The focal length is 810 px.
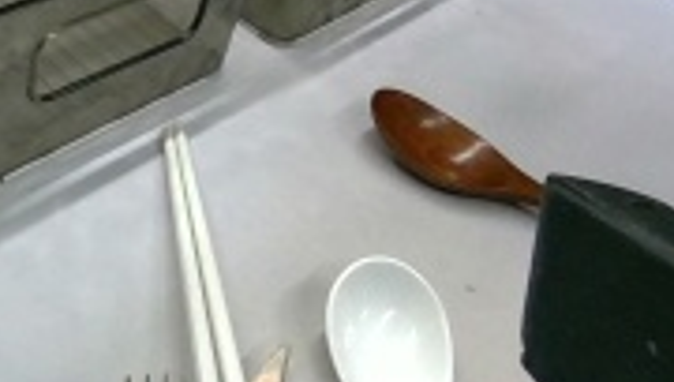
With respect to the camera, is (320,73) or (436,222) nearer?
(436,222)

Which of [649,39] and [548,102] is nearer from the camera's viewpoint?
[548,102]

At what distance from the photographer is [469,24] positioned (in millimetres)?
462

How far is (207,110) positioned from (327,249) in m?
0.080

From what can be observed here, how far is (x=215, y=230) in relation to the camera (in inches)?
11.51

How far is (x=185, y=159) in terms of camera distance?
310mm

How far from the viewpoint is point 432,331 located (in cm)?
27.5

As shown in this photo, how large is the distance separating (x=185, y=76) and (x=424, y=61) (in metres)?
0.135

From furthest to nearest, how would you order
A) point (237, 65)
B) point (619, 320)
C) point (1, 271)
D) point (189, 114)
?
point (237, 65) > point (189, 114) > point (1, 271) > point (619, 320)

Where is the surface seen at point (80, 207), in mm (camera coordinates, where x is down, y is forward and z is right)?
(6, 276, -90)

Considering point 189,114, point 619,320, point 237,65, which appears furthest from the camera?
point 237,65

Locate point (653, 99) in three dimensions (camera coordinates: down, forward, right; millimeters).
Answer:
(-49, 466, 160)

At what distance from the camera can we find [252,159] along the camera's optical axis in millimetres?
326

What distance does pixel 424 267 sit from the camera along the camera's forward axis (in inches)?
12.51

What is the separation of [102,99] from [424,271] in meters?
0.136

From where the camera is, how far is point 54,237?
0.865 ft

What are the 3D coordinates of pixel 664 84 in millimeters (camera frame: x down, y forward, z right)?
(-59, 483, 172)

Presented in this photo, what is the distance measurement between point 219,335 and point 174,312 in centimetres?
1.7

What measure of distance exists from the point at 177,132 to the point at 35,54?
0.281 ft

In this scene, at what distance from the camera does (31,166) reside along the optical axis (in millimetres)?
281

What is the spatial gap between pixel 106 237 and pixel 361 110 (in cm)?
14.4

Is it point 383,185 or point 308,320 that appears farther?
point 383,185

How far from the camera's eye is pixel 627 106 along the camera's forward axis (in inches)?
17.83
